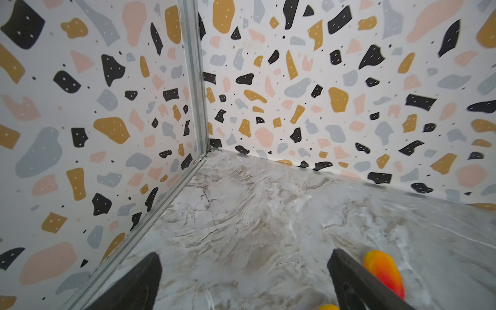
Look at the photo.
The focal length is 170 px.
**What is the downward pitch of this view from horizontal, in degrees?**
33

